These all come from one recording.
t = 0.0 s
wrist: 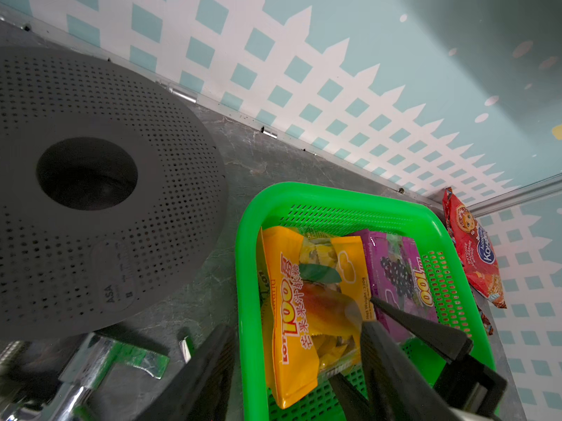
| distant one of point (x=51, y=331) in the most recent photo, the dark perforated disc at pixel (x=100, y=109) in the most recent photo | The dark perforated disc at pixel (x=100, y=109) in the most recent photo |
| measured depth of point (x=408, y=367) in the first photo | 68 mm |
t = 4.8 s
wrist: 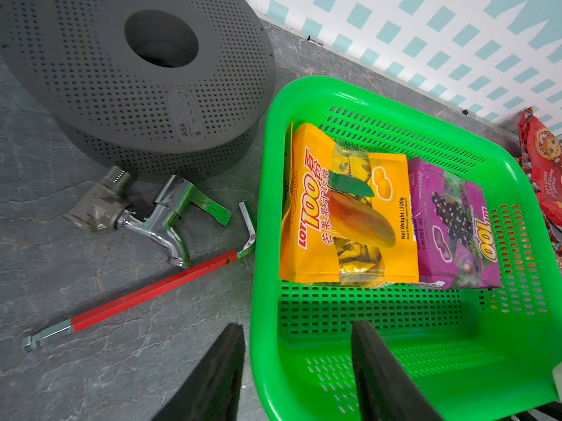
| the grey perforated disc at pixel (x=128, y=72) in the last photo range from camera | 187 mm |
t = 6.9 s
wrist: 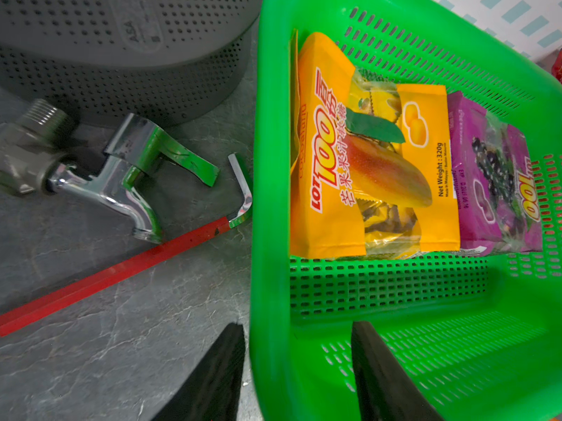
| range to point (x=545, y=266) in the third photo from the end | 577 mm |
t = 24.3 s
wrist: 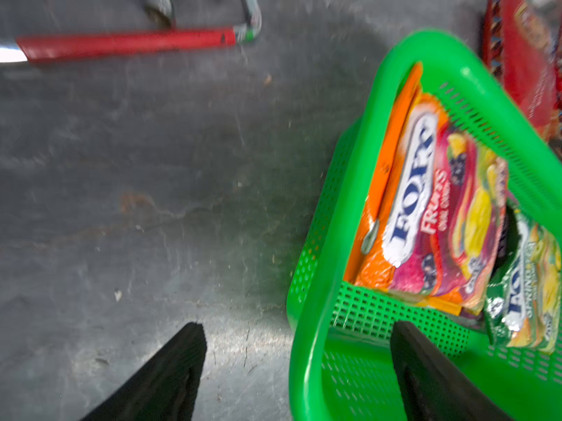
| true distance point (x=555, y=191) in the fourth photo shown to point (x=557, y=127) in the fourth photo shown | 243 mm |
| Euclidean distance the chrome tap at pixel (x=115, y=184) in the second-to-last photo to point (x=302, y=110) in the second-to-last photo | 121 mm |
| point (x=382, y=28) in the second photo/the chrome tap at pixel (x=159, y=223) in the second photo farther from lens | Point (x=382, y=28) in the second photo |
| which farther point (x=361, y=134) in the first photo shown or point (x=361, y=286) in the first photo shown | Point (x=361, y=134) in the first photo shown |
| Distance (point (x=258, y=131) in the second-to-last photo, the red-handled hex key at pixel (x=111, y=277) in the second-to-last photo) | 125 mm |
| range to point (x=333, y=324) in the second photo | 259 mm |
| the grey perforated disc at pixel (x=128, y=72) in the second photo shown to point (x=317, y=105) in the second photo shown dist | 157 mm |
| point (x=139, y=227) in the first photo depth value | 183 mm |
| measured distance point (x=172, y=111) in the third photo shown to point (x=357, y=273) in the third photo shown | 204 mm |
